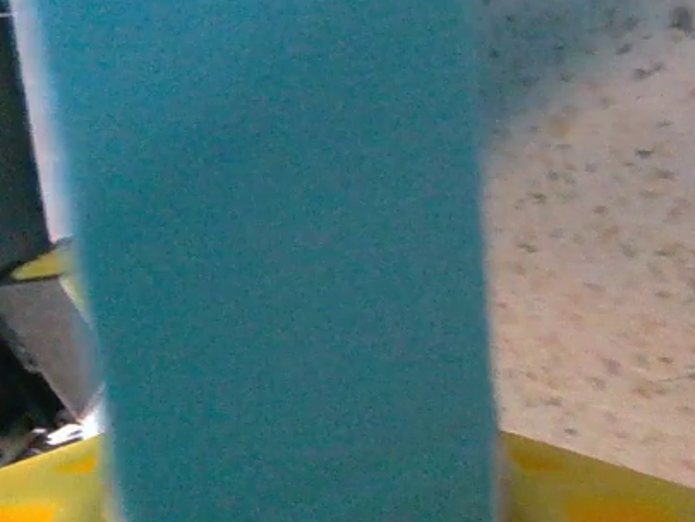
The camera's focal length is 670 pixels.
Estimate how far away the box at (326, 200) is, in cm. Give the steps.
Real span ≈ 3.5 cm
Endpoints: (73, 217), (479, 190)
Span in pixels = √((479 - 73)² + (217 - 190)²) = 407 px
Distance = focal length · real span / span in pixels = 670 · 3.5 / 407 = 5.8 cm
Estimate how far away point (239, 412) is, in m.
0.06
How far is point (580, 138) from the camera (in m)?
0.11
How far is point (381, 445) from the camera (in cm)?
6.2
